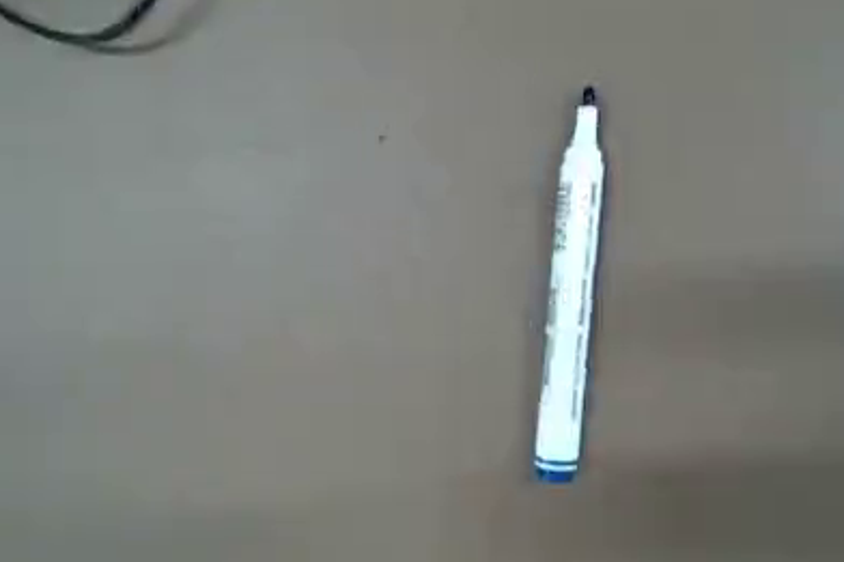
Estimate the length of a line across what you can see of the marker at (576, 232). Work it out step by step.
Physical size: about 14.0 cm
Opposite edges: (554, 482), (589, 87)
Size in pixels = sqrt((589 - 554)^2 + (482 - 87)^2) = 397 px
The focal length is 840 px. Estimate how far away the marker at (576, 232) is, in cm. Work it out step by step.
Depth = focal length * physical size / size in pixels = 840 * 14.0 / 397 = 29.6 cm
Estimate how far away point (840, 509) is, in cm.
30.6
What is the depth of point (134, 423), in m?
0.308
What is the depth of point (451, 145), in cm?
29.5
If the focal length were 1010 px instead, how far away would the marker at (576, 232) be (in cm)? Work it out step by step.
Depth = focal length * physical size / size in pixels = 1010 * 14.0 / 397 = 35.6 cm
